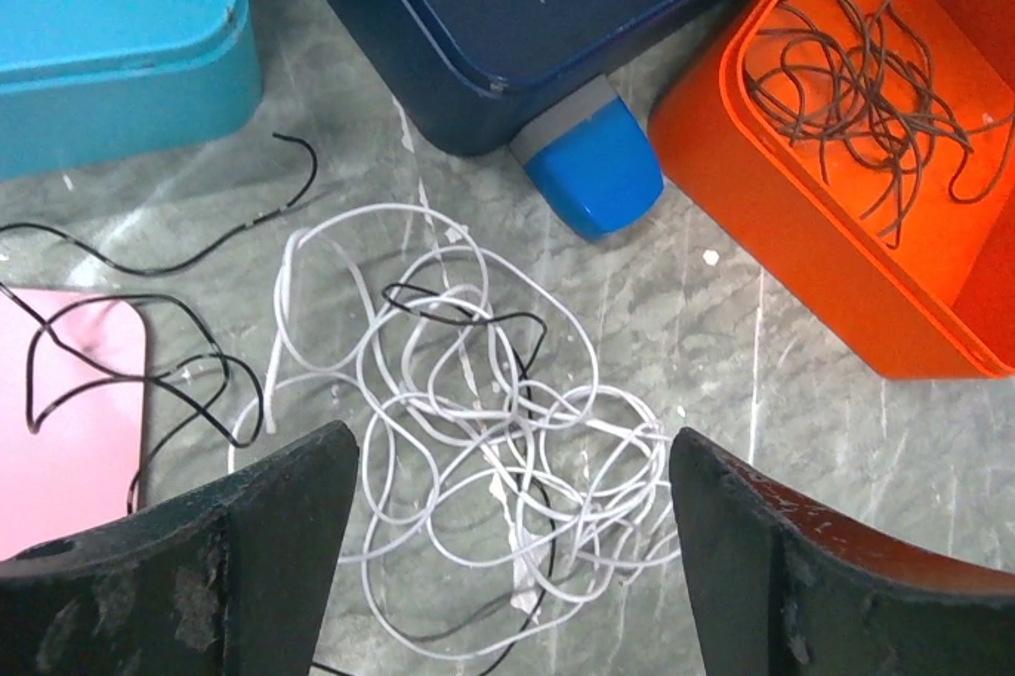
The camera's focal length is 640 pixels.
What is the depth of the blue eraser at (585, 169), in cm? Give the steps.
Real span ≈ 4.5 cm
Edges: (545, 197), (641, 131)
Span in the image = sqrt((641 - 545)^2 + (197 - 131)^2) = 116 px
Depth = focal length * real span / span in the image = 640 * 4.5 / 116 = 24.8 cm
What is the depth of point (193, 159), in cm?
21.2
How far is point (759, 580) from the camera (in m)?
0.088
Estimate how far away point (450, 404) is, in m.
0.224
